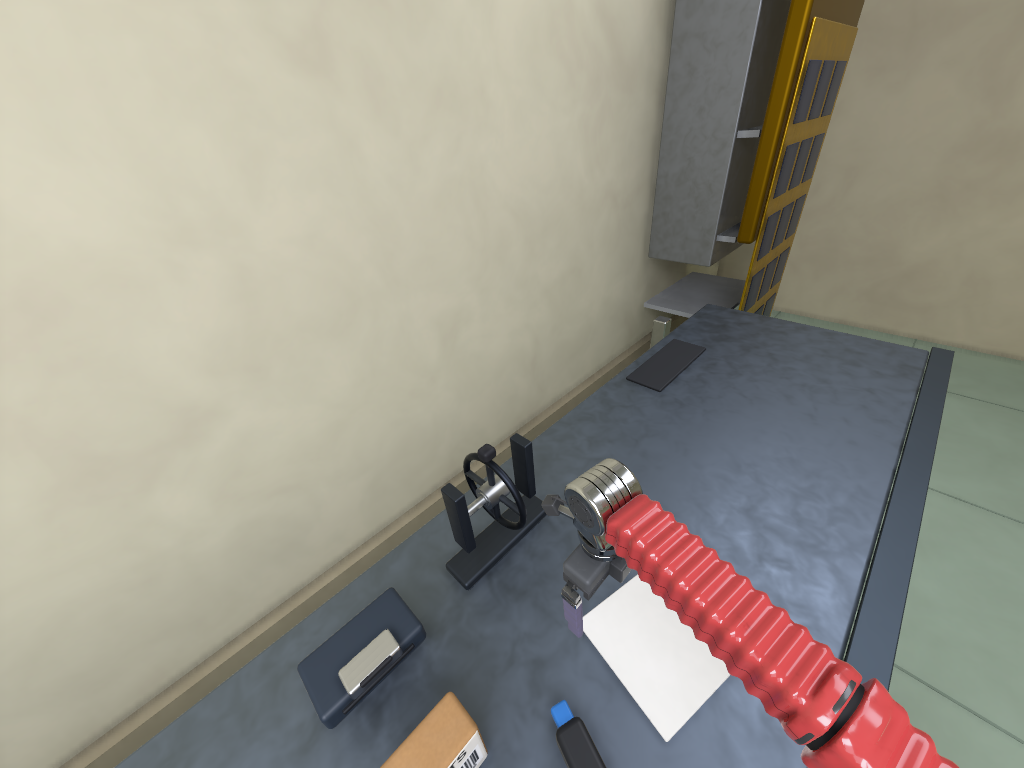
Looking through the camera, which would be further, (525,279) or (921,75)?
(921,75)

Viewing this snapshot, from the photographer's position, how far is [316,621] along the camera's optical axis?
83.0 cm

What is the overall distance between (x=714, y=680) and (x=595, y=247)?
1.990 m

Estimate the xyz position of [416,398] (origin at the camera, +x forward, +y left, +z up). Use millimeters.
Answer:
(1662, 406, -62)

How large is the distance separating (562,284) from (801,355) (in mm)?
1117

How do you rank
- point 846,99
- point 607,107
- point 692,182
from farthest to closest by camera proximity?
point 846,99 > point 692,182 > point 607,107

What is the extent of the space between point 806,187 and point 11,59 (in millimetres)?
3083

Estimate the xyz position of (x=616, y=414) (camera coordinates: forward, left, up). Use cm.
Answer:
(130.7, -34.9, -10.2)

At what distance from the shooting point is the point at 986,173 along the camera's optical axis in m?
2.371

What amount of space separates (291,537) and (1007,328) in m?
4.367

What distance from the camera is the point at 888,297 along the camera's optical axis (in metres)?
2.939

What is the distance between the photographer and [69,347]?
0.893m

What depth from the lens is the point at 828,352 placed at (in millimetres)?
1502

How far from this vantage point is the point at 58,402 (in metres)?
0.911

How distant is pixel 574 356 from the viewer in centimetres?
243.8

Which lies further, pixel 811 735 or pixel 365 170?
pixel 365 170

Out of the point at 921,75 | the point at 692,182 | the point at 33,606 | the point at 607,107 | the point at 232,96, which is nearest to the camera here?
the point at 232,96

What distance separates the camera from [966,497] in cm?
180.7

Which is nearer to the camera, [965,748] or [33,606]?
[33,606]

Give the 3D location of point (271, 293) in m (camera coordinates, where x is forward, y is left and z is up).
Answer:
(1.142, 0.703, 0.265)

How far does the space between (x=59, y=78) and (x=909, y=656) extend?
2759 millimetres

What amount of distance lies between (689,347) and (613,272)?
99.3 centimetres

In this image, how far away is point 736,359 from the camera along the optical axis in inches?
59.72
